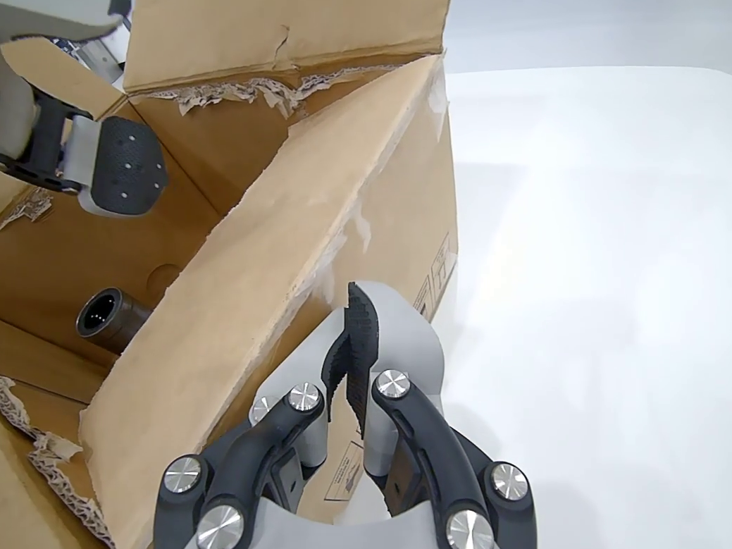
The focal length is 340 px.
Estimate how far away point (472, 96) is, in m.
0.390
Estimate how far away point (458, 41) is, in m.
1.646
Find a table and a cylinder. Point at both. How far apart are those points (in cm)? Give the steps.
Table: at (596, 220), depth ~ 25.9 cm
Cylinder: at (101, 316), depth ~ 29.3 cm
Difference in the image plane ~ 42.0 cm
Depth difference = 29.3 - 25.9 = 3.4 cm
Distance = sqrt(difference in the image plane**2 + depth difference**2) = sqrt(42.0**2 + 3.4**2) = 42.1 cm
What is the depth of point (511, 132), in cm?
34.0
